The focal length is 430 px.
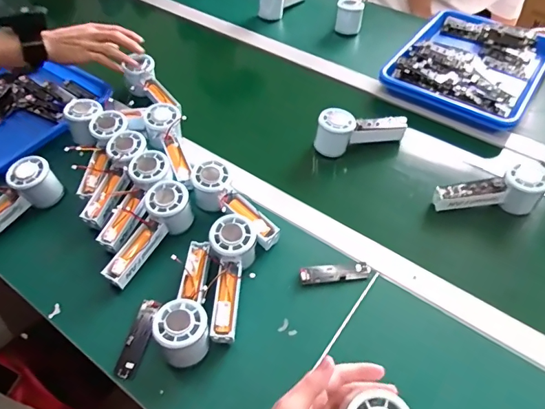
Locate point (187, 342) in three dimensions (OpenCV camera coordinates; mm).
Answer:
(-90, 145, 451)

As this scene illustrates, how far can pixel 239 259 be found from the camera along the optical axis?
530 millimetres

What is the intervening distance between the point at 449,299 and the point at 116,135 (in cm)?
52.6

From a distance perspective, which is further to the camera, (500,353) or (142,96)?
(142,96)

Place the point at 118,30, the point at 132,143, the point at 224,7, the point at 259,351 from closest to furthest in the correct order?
the point at 259,351 → the point at 132,143 → the point at 118,30 → the point at 224,7

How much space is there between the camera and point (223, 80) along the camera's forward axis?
167.4 cm

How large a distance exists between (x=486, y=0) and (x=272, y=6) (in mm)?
670

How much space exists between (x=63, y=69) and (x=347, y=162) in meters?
0.545

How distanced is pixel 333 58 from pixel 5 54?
70.8 centimetres

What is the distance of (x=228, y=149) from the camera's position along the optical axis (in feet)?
6.496

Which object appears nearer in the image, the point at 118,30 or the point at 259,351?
the point at 259,351

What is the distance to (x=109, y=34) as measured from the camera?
2.433 ft

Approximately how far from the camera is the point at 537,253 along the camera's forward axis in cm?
116.4

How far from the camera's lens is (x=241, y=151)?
199.3 cm

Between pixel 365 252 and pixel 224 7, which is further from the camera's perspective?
pixel 224 7

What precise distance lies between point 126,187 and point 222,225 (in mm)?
179

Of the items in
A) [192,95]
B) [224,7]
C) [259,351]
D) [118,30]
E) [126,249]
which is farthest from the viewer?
[192,95]

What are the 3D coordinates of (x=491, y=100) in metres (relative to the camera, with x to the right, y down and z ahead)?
(0.391, -0.186, 0.763)

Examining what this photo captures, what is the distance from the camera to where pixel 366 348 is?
0.544 metres

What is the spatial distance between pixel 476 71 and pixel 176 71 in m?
1.051

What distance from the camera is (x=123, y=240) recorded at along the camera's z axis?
57.3 cm

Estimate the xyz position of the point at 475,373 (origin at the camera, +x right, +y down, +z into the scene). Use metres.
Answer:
(0.244, 0.204, 0.515)

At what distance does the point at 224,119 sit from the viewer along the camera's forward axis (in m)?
1.848
